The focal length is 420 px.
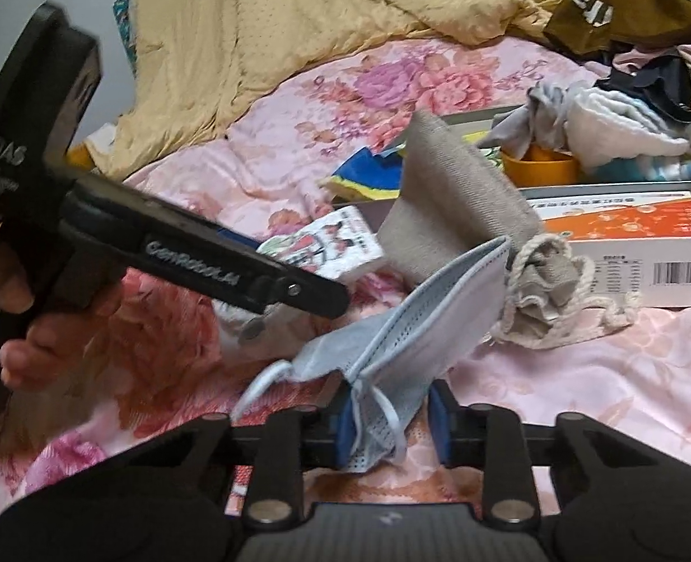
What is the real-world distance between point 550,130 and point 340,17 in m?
0.604

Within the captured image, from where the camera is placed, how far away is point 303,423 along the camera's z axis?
0.093 metres

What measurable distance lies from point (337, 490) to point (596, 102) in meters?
0.262

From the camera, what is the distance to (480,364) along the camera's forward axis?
0.208 metres

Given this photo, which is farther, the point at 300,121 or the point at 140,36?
the point at 140,36

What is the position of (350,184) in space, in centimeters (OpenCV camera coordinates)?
(0.3, -8.7, 36.8)

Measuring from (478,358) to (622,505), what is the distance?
0.169 meters

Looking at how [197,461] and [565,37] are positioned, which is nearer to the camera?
[197,461]

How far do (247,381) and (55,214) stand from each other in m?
0.126

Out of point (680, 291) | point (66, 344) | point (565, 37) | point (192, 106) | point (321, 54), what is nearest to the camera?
point (66, 344)

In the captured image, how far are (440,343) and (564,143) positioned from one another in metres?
0.230

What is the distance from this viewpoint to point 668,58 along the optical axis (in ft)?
0.635

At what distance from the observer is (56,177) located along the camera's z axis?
117 millimetres

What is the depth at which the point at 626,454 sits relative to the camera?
0.065 meters

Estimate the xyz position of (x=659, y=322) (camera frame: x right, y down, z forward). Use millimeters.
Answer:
(167, 22, 175)

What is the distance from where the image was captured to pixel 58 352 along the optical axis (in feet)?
0.486

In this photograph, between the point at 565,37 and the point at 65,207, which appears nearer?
the point at 65,207

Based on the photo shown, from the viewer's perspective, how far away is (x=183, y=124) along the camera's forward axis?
704 mm

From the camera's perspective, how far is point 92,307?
15.7cm

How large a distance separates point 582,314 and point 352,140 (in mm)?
462

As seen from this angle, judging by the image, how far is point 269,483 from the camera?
6.5cm

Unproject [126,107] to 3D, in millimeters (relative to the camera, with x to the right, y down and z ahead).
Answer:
(-731, -562, 1141)

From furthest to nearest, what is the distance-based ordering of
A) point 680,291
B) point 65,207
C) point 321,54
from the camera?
point 321,54
point 680,291
point 65,207
